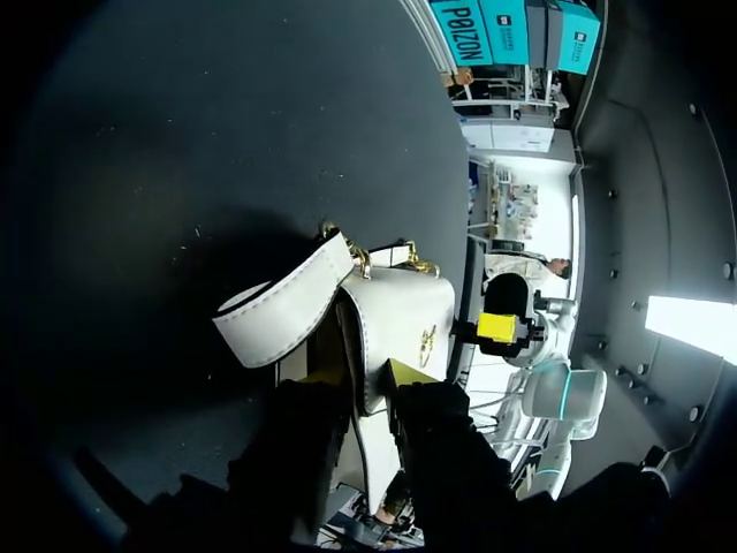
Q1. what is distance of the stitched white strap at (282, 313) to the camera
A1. ~2.7 inches

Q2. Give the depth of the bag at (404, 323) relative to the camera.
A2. ~5.5 inches

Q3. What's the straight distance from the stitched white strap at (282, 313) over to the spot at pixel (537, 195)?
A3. ~219.9 inches

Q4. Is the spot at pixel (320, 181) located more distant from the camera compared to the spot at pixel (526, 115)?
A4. Nope

